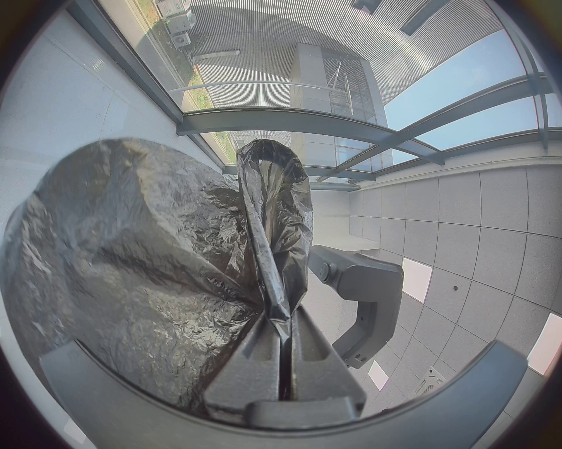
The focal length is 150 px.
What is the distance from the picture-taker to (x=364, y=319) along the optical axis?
6.96 inches

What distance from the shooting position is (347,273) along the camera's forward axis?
0.119m

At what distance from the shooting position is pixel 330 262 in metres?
0.136

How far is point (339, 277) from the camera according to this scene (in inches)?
4.72

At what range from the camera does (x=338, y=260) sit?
0.136 meters

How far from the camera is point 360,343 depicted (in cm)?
16.7

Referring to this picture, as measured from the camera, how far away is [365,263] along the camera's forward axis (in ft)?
0.421

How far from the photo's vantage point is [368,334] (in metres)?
0.166

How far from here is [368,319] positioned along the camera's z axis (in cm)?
16.9
